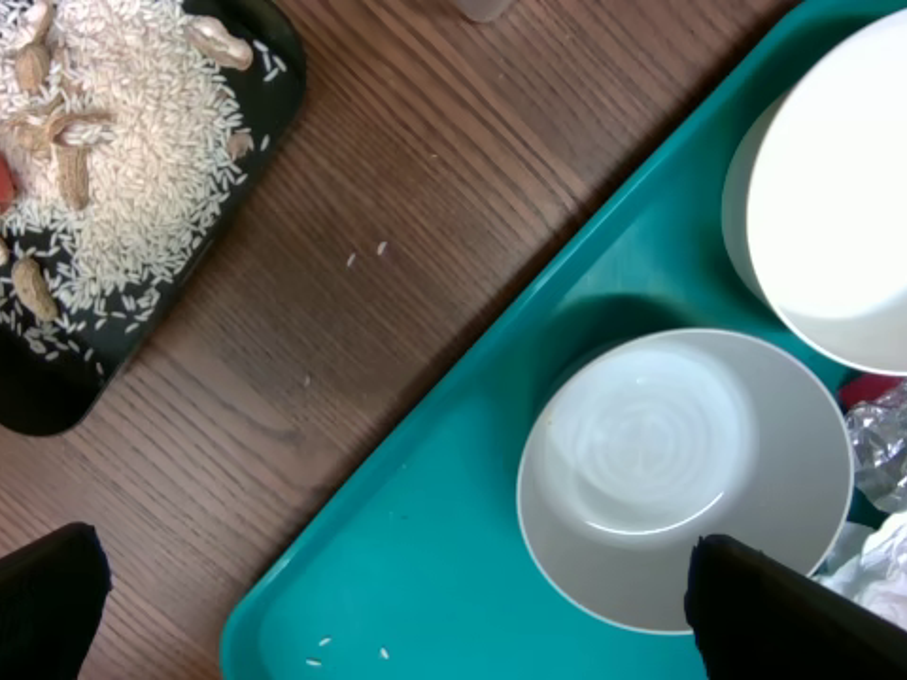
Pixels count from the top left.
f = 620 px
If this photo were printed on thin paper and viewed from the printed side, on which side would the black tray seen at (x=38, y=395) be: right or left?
Left
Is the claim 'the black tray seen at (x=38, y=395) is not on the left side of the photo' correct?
No
